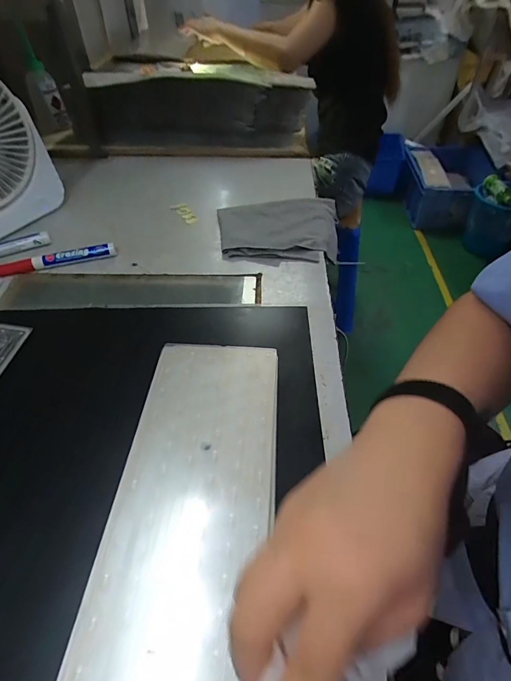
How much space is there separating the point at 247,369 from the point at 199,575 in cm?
17.1

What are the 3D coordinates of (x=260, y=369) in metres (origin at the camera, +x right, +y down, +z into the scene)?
(0.005, 0.028, 0.351)

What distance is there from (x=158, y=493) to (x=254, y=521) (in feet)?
0.246

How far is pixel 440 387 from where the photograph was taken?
244 mm

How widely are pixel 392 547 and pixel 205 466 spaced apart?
16.2 cm

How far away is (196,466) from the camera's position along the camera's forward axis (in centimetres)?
28.9

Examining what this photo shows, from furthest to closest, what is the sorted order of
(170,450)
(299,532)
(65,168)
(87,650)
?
(65,168) → (170,450) → (87,650) → (299,532)

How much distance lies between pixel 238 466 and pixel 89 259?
342 millimetres

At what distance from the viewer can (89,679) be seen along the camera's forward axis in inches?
8.09

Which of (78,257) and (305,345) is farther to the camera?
(78,257)

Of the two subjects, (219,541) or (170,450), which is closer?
(219,541)

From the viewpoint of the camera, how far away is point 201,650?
21.2 cm

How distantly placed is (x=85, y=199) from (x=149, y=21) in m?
1.455

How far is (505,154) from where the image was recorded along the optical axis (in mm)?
2228

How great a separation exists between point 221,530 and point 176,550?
32 millimetres

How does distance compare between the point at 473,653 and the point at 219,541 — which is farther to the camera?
the point at 473,653

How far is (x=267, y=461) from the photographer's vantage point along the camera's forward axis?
285 mm

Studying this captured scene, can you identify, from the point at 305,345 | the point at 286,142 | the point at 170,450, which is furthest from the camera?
the point at 286,142

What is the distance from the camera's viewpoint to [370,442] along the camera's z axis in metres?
0.222

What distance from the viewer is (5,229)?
51.6 cm

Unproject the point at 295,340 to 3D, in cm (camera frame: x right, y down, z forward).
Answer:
(4.3, 0.1, 40.3)

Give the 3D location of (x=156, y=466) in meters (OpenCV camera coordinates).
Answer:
(-0.077, 0.098, 0.291)

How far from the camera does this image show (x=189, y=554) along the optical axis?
24.6cm
